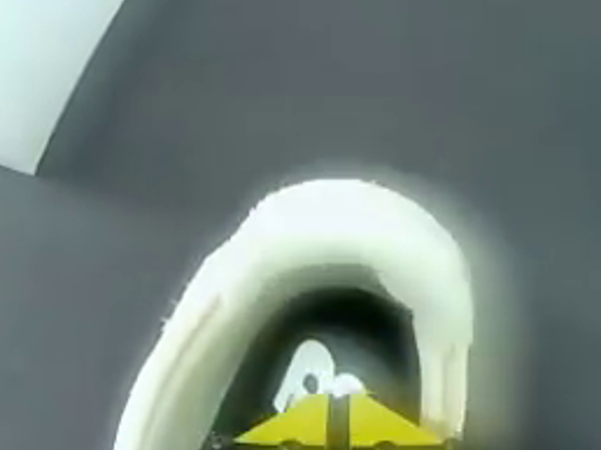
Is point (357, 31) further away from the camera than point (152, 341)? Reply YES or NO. YES.
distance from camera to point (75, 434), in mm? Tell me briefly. Roughly 177 millimetres.
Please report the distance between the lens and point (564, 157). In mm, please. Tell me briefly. I'd say 204 millimetres.
